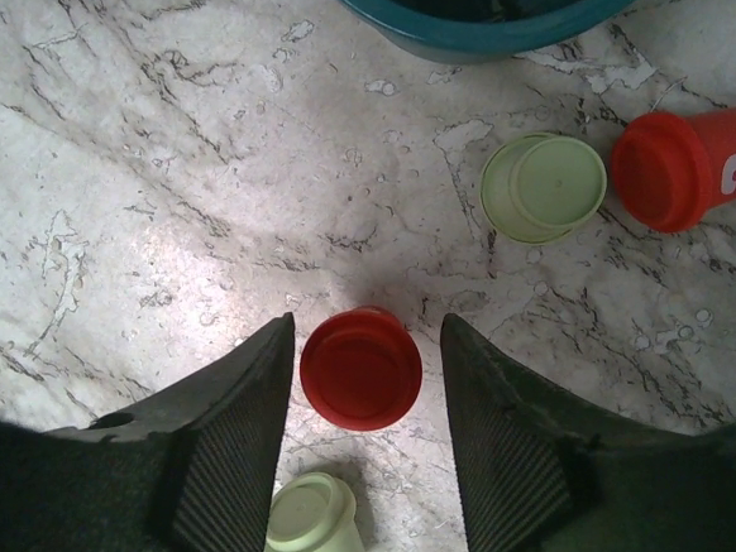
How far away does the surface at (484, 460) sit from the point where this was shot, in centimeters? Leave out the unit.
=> 9.5
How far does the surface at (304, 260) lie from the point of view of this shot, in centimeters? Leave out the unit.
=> 18.3
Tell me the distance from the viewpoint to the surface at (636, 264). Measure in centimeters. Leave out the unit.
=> 17.0
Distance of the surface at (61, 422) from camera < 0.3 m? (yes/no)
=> Yes.
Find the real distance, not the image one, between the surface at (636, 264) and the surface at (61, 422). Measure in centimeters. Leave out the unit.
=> 23.2
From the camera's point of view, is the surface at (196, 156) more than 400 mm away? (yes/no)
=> No.
